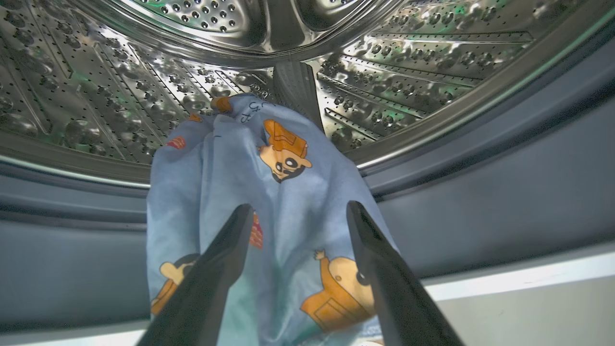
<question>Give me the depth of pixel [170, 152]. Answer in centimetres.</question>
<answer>14.9 cm</answer>
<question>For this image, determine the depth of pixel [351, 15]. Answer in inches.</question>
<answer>13.5 in</answer>
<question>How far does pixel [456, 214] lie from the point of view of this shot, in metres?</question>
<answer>0.125 m</answer>
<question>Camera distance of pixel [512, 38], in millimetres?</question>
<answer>204 mm</answer>
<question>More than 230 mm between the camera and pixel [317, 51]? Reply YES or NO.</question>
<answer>YES</answer>
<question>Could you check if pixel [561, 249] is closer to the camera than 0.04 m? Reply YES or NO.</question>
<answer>NO</answer>
